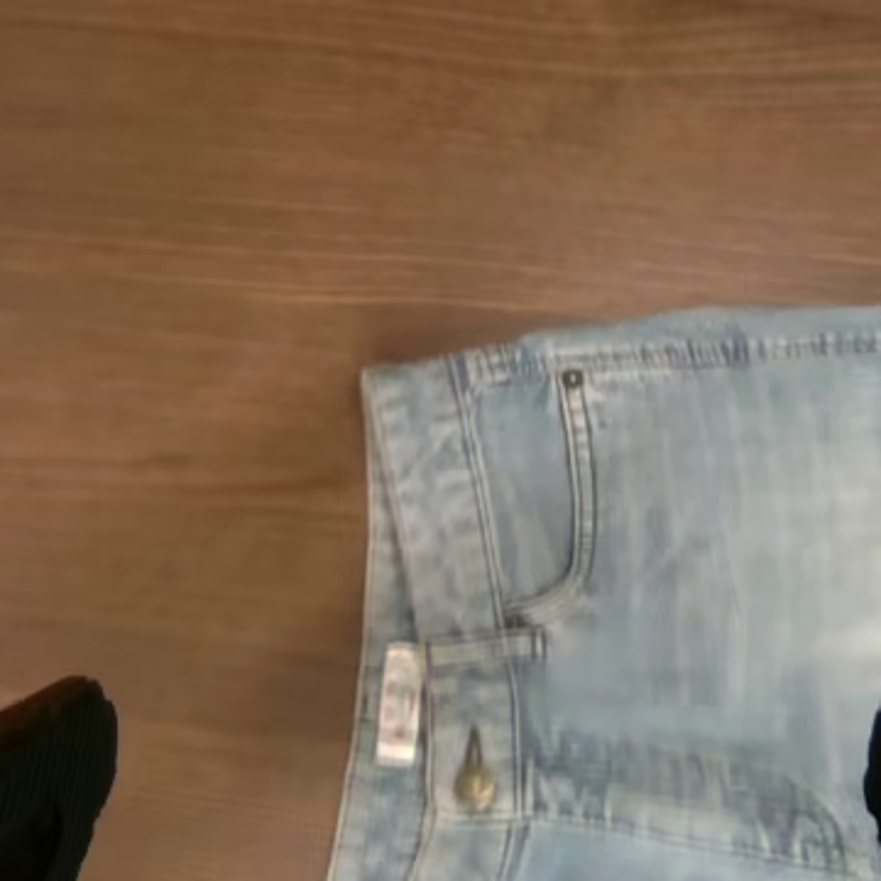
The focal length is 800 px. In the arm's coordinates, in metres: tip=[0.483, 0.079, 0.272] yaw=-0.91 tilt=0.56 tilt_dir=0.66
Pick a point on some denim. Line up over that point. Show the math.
Denim: at (747, 517)
Spot straight below the gripper: (493, 578)
Gap right in the image ≈ 0.118 m
Gap up in the image ≈ 0.029 m
Image right, in the arm's axes = (cos(yaw), sin(yaw)) = (cos(-0.91), sin(-0.91)) = (0.614, -0.790)
Image up, in the arm's axes = (-sin(yaw), cos(yaw)) = (0.790, 0.614)
Move = gap right * image right + gap up * image up = 0.118 * (0.614, -0.790) + 0.029 * (0.790, 0.614) = (0.095, -0.075) m
Goal = tip + move = (0.483, 0.079) + (0.095, -0.075) = (0.578, 0.004) m
Length of the move = sqrt(0.095^2 + (-0.075)^2) = 0.121 m
Already lined up (within 0.02 m)? 0.121 >= 0.02, so no
